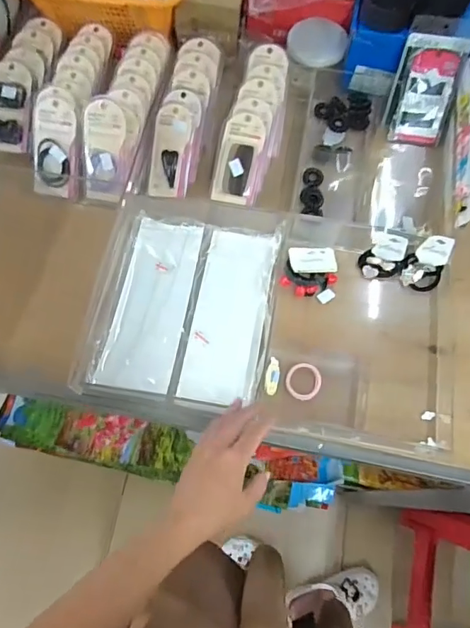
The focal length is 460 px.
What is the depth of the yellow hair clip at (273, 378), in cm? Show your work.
Endpoints: (274, 357), (268, 395)
Actual span ≈ 5.2 cm
Apparent span = √((274 − 268)² + (395 − 357)²) = 38 px
Distance = focal length × actual span ÷ apparent span = 460 × 5.2 ÷ 38 = 62.9 cm
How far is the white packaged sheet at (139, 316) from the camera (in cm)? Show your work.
Endpoints: (169, 223), (127, 390)
Actual span ≈ 24.3 cm
Apparent span = √((169 − 127)² + (390 − 223)²) = 172 px
Distance = focal length × actual span ÷ apparent span = 460 × 24.3 ÷ 172 = 65.0 cm
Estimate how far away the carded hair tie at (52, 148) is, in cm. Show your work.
Endpoints: (55, 86), (55, 196)
Actual span ≈ 16.6 cm
Apparent span = 196 − 86 = 110 px
Distance = focal length × actual span ÷ apparent span = 460 × 16.6 ÷ 110 = 69.4 cm
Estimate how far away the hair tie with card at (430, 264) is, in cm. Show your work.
Endpoints: (439, 235), (414, 290)
Actual span ≈ 8.7 cm
Apparent span = √((439 − 414)² + (290 − 235)²) = 60 px
Distance = focal length × actual span ÷ apparent span = 460 × 8.7 ÷ 60 = 66.7 cm
